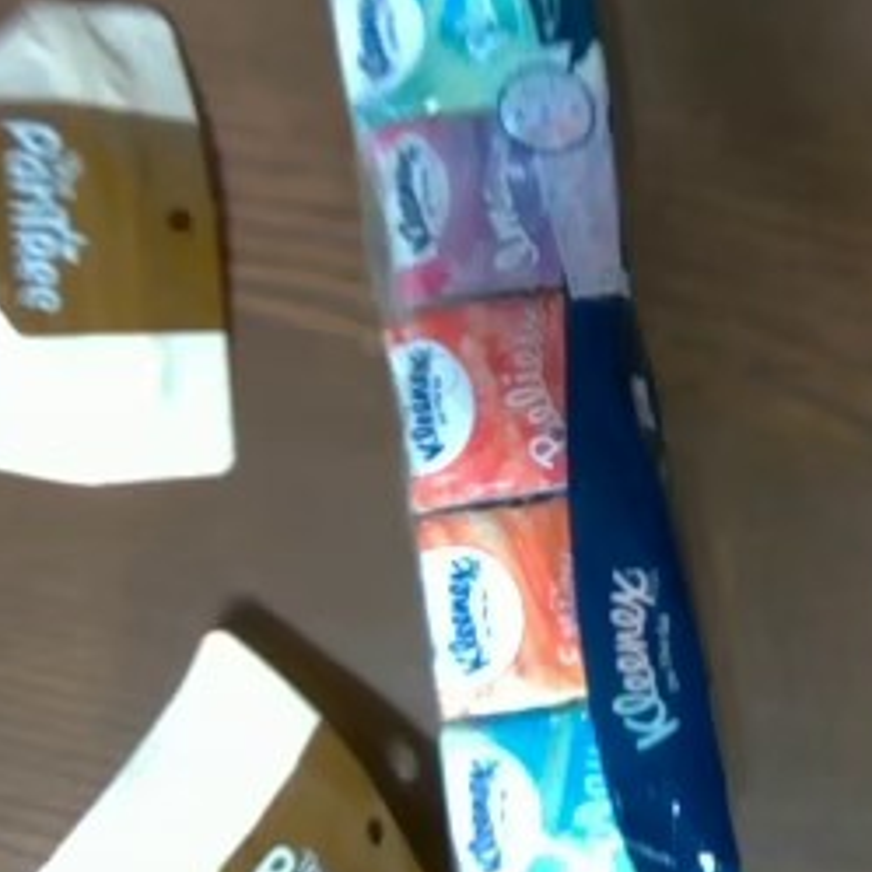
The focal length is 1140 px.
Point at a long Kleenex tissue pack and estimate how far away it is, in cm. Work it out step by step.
Location: (583, 779)
Edges: (403, 446), (652, 405)
Span in the image = sqrt((652 - 403)^2 + (446 - 405)^2) = 252 px
Actual span: about 6.7 cm
Distance = focal length * actual span / span in the image = 1140 * 6.7 / 252 = 30.3 cm
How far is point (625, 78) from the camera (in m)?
0.374
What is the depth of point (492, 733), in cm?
29.1
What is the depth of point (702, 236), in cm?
36.7
